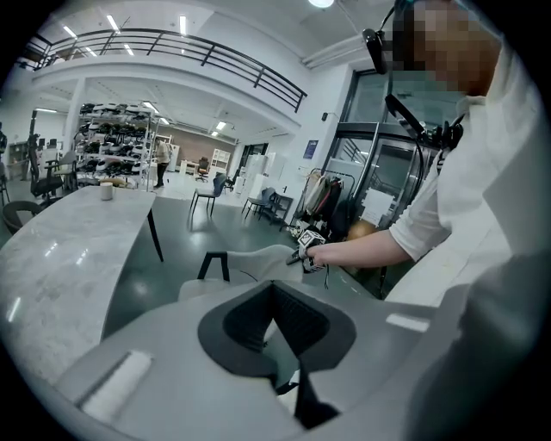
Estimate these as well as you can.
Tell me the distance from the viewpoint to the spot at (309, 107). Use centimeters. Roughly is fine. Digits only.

311

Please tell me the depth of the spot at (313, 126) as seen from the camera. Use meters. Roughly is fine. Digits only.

3.03

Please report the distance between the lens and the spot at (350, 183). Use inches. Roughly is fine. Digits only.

103

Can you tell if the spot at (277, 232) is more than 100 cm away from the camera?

yes

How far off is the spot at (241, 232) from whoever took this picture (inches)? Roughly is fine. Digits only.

97

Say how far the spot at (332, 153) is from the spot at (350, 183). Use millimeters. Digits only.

971

